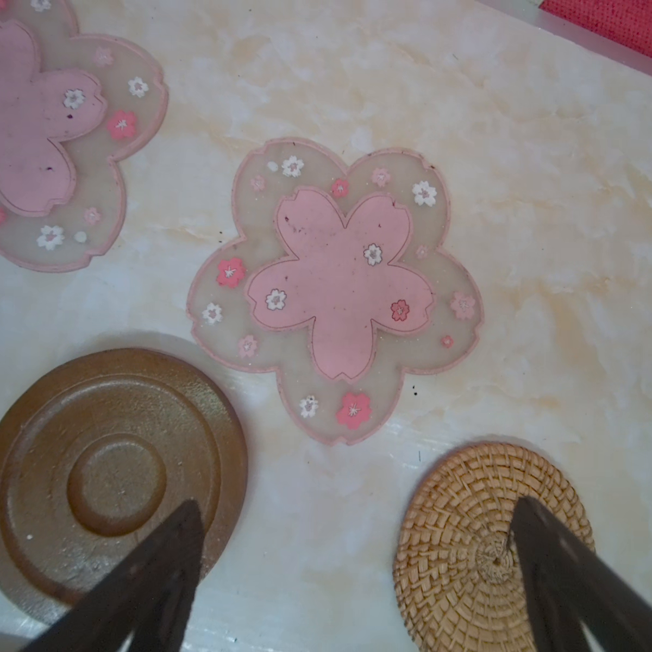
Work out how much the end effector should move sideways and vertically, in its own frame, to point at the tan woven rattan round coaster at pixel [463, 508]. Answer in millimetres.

Shift 56 millimeters to the right and 81 millimeters down.

